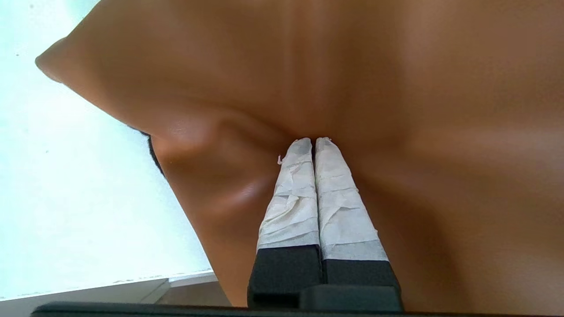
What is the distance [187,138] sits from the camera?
13.8cm

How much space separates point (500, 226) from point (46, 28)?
25.2cm

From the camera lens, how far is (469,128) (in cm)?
11.9

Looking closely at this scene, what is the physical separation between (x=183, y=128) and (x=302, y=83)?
0.199ft

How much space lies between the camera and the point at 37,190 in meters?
0.157

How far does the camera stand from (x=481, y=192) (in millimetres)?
120

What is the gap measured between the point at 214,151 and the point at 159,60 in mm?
47

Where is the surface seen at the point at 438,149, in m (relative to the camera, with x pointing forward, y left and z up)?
(0.125, -0.069, 0.005)

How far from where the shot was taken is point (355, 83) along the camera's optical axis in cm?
12.5

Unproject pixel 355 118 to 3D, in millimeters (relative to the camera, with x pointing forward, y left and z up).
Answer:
(132, -34, 20)

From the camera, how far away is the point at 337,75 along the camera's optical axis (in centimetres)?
12.5

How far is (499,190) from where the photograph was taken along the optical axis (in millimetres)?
118

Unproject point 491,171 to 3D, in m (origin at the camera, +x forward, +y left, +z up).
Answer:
(0.118, -0.087, -0.004)

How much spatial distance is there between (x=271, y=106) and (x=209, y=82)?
0.031 meters

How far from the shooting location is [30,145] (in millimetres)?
157

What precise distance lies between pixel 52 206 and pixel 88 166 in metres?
0.030

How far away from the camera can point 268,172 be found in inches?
5.39
